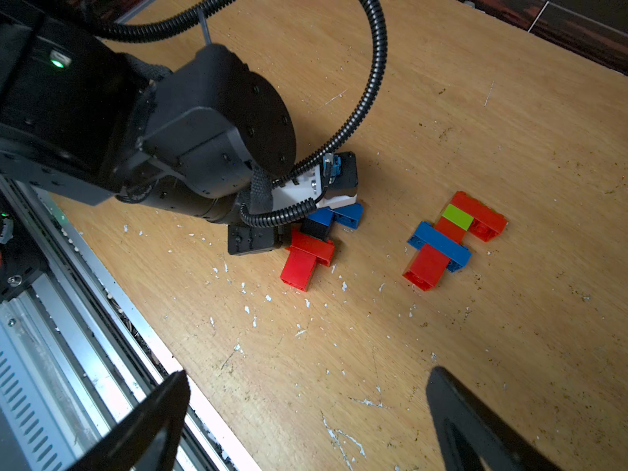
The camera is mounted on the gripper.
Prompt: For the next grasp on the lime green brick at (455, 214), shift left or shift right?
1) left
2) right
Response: 2) right

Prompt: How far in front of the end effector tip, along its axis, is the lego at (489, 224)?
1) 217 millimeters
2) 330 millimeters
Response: 1) 217 millimeters

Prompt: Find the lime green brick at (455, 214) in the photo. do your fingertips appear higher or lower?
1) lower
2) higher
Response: 1) lower

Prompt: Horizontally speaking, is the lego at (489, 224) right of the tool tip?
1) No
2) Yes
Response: 2) Yes

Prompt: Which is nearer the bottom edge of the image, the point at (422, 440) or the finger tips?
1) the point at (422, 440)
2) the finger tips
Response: 1) the point at (422, 440)

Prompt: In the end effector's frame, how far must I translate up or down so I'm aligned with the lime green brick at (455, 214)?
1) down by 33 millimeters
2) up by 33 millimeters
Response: 1) down by 33 millimeters

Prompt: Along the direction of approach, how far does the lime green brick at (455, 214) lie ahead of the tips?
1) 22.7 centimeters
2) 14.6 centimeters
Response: 1) 22.7 centimeters

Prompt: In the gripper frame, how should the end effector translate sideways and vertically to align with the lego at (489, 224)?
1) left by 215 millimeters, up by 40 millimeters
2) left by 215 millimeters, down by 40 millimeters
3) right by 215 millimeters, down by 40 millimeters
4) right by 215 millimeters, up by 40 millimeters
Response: 3) right by 215 millimeters, down by 40 millimeters

